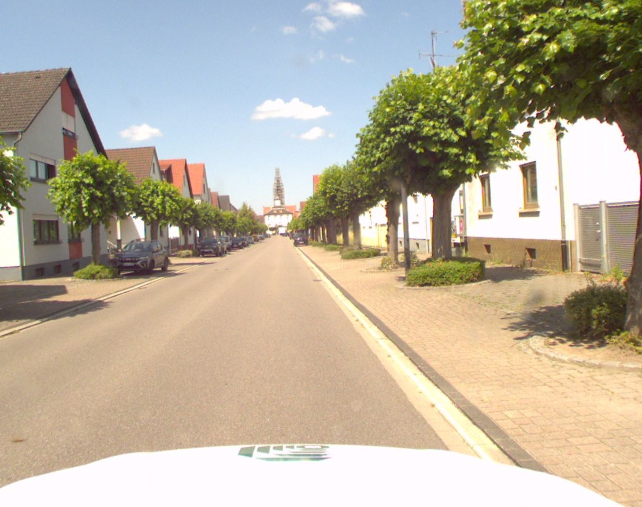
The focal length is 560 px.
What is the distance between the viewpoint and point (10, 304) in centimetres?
1404

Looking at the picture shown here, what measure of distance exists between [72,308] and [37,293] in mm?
4163

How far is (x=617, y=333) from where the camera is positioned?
6670mm

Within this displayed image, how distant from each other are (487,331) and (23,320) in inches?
364

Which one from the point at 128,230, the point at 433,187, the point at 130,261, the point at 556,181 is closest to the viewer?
the point at 433,187

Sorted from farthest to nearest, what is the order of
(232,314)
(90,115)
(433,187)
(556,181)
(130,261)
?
(90,115) > (130,261) > (556,181) > (433,187) > (232,314)

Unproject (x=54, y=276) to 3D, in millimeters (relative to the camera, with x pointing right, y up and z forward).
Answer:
(-11613, -979, 23443)

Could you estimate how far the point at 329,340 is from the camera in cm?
804

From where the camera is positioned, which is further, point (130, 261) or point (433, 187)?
point (130, 261)

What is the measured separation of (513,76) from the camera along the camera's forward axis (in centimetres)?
534

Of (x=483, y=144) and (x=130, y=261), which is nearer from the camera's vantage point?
(x=483, y=144)

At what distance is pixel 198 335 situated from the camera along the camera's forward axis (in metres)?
8.53

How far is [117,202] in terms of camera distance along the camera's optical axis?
2220 centimetres

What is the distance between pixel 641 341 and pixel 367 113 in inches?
320

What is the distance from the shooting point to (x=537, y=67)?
592cm

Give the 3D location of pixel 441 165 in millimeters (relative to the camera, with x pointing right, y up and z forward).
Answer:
(2756, 2042, 13268)

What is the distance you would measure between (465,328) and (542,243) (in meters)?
8.75

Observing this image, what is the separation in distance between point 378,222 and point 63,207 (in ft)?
88.7

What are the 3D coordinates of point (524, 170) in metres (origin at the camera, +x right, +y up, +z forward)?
(6.01, 2.47, 17.22)

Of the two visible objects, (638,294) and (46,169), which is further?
(46,169)

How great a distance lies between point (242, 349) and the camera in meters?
7.49

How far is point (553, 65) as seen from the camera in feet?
18.1

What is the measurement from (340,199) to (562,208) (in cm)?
1504
